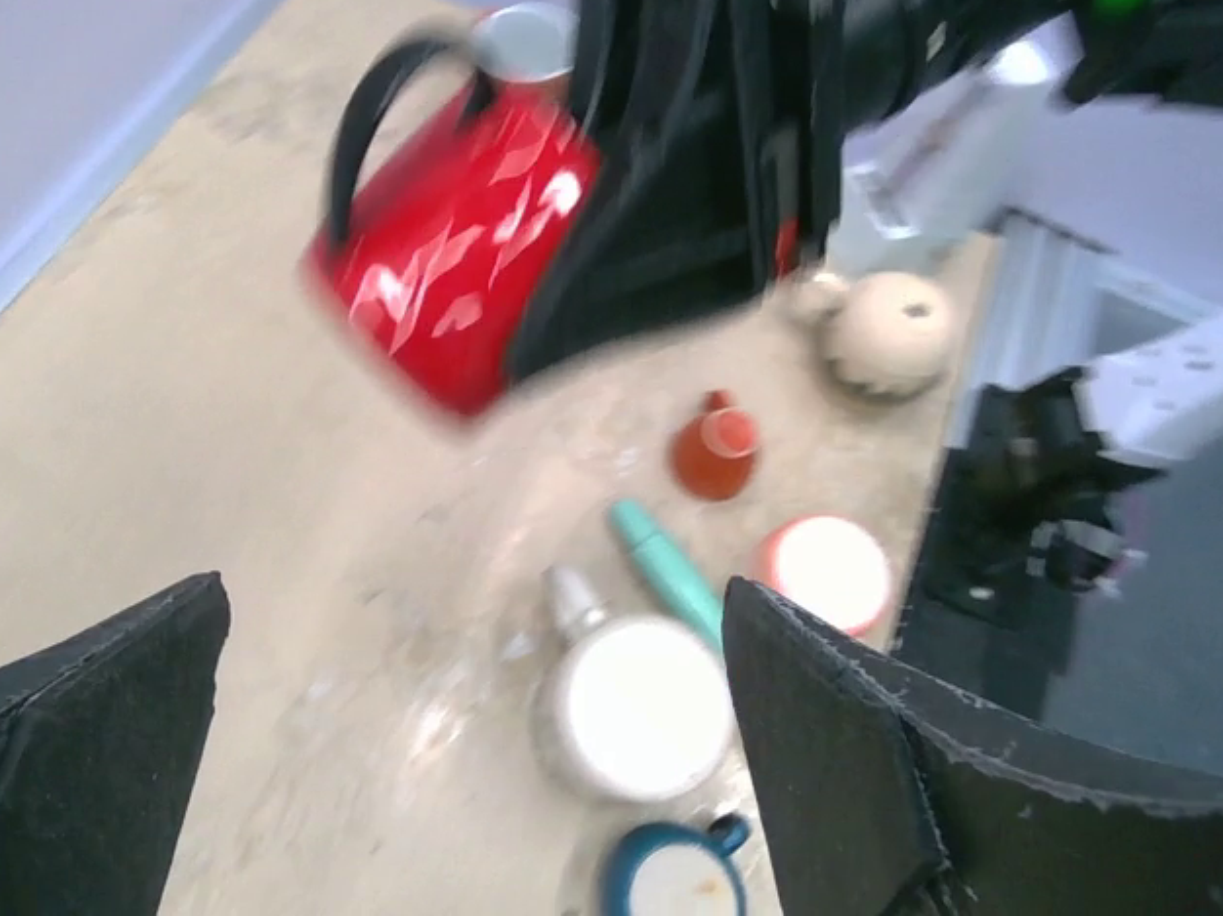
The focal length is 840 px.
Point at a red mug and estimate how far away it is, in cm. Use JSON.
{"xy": [434, 247], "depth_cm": 24.3}
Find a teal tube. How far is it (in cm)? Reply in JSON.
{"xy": [692, 602], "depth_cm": 56.7}
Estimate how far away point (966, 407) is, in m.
0.687
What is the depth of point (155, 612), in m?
0.120
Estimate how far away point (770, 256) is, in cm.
24.9
